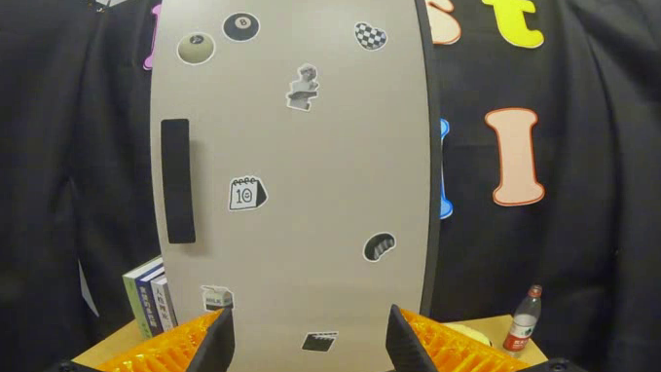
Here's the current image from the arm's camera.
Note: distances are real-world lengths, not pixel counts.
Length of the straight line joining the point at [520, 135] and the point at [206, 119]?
They're about 0.782 metres apart.
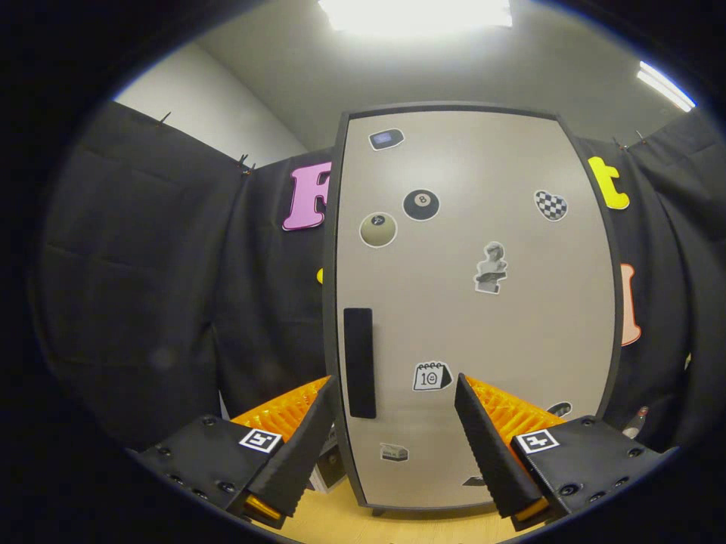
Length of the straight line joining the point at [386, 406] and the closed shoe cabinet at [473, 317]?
They're about 0.158 metres apart.
